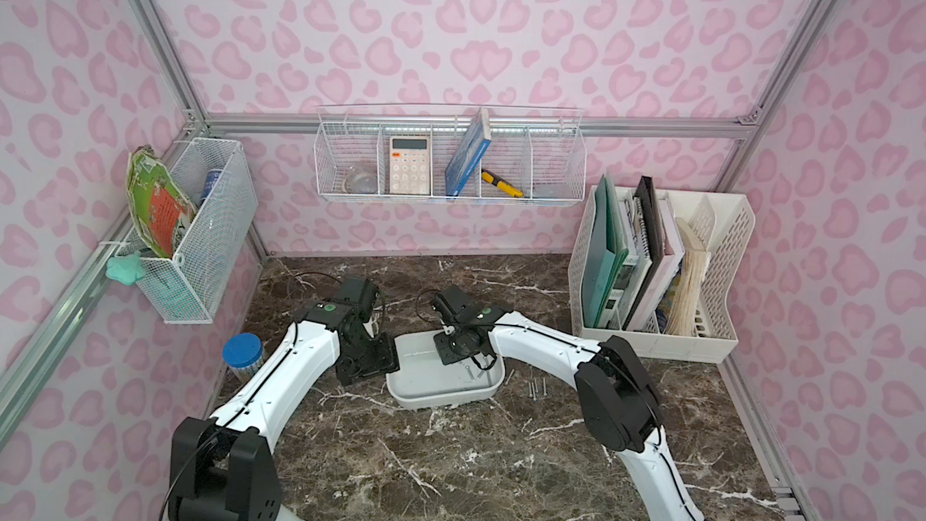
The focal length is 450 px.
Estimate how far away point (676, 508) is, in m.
0.622
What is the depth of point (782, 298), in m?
0.945
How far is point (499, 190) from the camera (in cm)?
100.8
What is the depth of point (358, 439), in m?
0.902
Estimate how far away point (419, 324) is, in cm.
108.5
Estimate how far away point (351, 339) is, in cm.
63.5
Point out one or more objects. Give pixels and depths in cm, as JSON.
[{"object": "white mesh side basket", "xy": [186, 285], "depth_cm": 74.5}, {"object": "pink white book", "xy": [670, 262], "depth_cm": 81.0}, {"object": "white orange calculator", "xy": [409, 156], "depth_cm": 96.7}, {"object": "clear round glass dish", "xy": [358, 181], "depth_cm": 95.5}, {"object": "green red snack bag", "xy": [161, 209], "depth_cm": 77.3}, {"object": "beige woven fan", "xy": [689, 292], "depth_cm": 92.7}]
